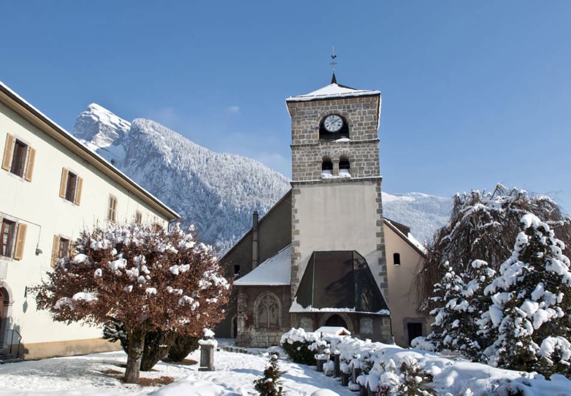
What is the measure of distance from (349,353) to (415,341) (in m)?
2.90

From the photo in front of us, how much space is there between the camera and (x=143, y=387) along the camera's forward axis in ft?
33.6

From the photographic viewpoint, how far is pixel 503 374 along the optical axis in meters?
5.86

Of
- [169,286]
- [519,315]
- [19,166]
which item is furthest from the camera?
[19,166]

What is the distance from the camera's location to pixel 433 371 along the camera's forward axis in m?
6.65

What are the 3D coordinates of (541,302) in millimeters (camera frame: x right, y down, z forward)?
(4630, 1894, 8219)

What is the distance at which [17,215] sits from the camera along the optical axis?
15.1 m

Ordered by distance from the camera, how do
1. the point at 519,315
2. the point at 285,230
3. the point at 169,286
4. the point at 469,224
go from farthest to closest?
the point at 285,230 > the point at 469,224 > the point at 169,286 > the point at 519,315

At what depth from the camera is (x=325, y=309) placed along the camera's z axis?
22.3 meters

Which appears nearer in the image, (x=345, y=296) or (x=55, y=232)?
(x=55, y=232)

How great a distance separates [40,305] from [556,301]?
463 inches

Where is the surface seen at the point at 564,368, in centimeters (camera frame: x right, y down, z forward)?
(487, 297, 791)

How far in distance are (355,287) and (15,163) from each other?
625 inches

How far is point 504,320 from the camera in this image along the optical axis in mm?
8039

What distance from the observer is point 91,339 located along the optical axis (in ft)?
64.7

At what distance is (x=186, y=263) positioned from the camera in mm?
11555

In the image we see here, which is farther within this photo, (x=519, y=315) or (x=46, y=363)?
(x=46, y=363)

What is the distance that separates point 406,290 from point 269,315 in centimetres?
775

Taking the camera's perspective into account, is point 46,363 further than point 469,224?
No

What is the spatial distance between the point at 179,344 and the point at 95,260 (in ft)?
16.1

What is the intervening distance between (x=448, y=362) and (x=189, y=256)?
674 cm

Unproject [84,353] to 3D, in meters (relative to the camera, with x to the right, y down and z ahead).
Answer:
(-8.31, 6.45, 18.81)

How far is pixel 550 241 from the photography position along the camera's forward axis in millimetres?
8695
